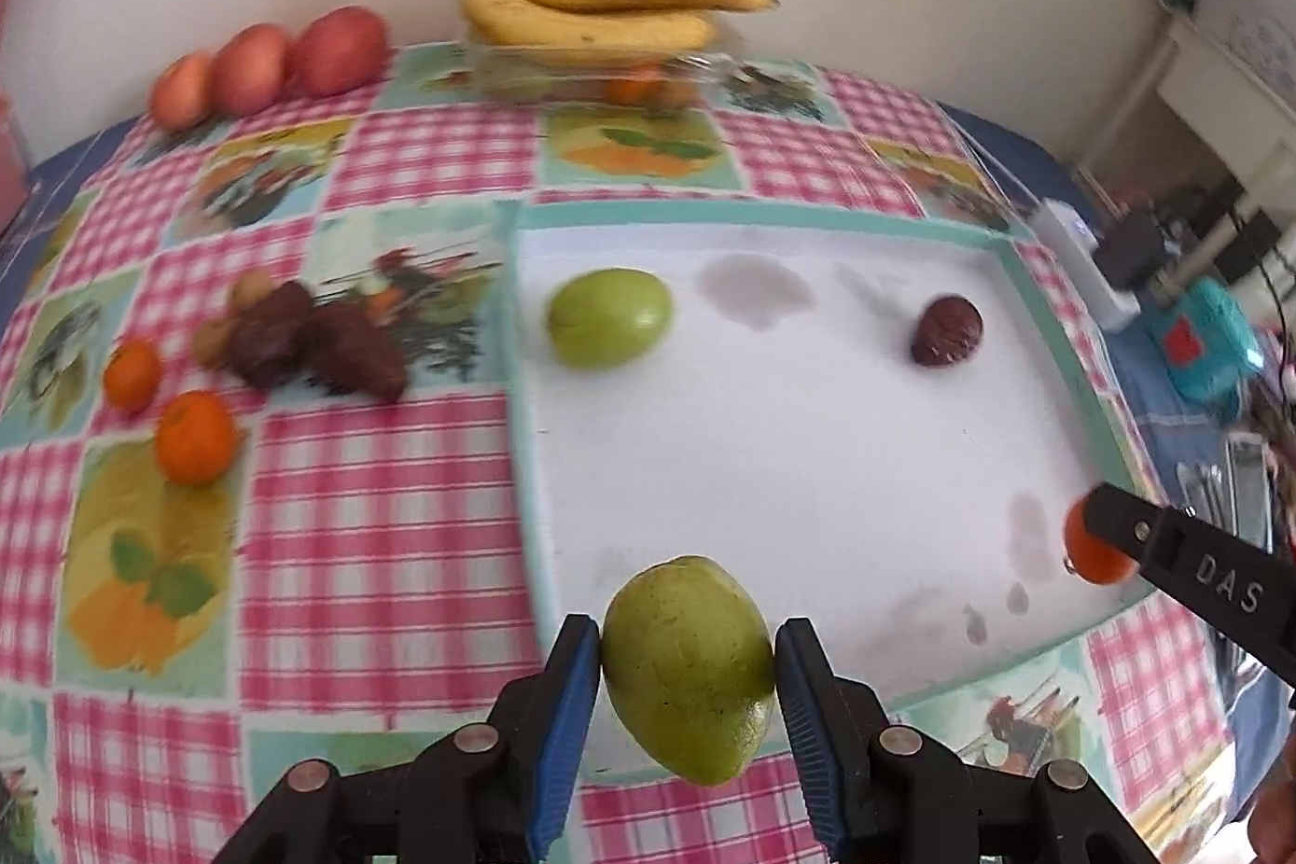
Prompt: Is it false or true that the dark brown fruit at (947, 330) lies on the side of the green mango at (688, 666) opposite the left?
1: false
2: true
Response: 2

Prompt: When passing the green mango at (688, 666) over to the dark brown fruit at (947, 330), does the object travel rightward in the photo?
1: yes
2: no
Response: 1

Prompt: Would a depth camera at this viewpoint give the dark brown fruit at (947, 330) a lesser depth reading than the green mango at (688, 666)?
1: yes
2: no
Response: 2

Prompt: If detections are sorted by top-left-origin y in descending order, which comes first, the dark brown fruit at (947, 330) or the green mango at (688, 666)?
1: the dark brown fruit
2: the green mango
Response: 2

